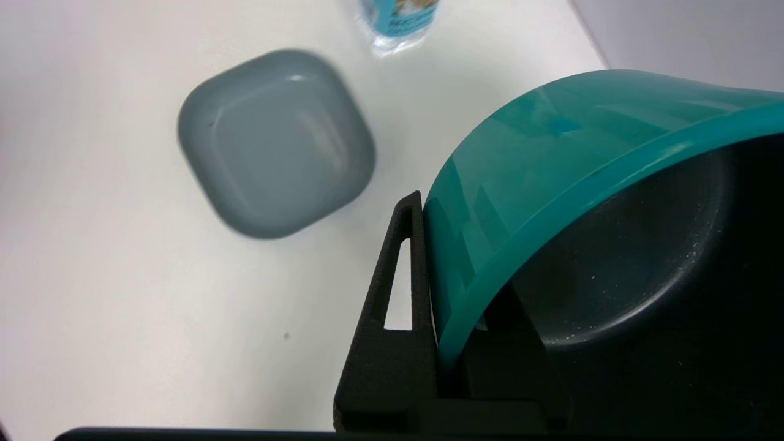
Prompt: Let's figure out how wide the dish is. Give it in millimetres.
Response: Best guess: 144 mm.

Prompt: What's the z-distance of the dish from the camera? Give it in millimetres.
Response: Approximately 328 mm.

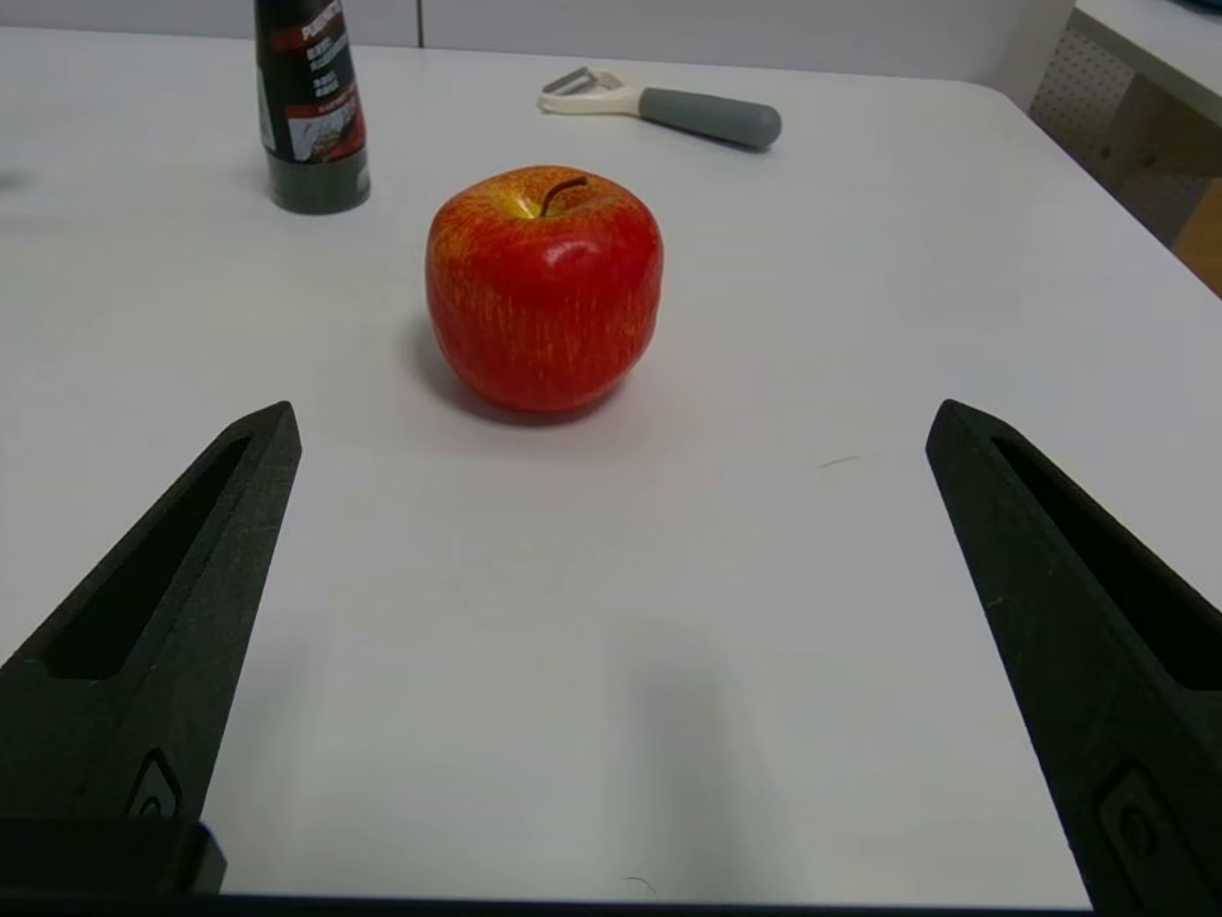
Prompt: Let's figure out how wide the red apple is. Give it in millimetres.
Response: Best guess: 73 mm.

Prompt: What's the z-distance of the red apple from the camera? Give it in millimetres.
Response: Approximately 240 mm.

